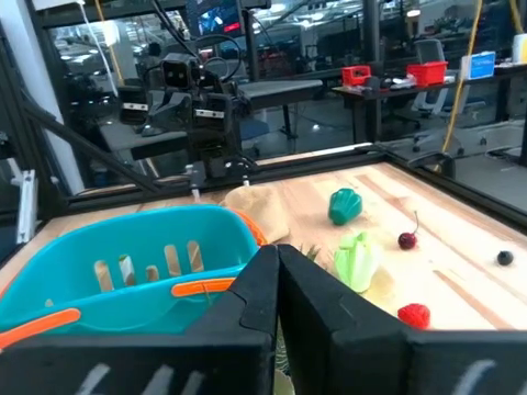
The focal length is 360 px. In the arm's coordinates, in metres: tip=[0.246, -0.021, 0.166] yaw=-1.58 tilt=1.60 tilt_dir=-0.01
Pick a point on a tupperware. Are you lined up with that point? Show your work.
Tupperware: pixel (125, 273)
Going straight down, the gripper lands: below the picture
Offset right in the picture ≈ -0.167 m
Offset up in the picture ≈ 0.259 m
Picture right, in the arm's axes = (cos(yaw), sin(yaw)) = (cos(-1.58), sin(-1.58)) = (-0.009, -1.000)
Picture up, in the arm's axes = (-sin(yaw), cos(yaw)) = (1.000, -0.009)
Move = offset right · picture right + offset up · picture up = -0.167 · (-0.009, -1.000) + 0.259 · (1.000, -0.009) = (0.261, 0.165) m
New position = tip + move = (0.246, -0.021) + (0.261, 0.165) = (0.507, 0.144) m
Distance to move = √(0.261² + 0.165²) = 0.309 m
Lined up (within 0.02 m)? 0.309 ≥ 0.02, so no
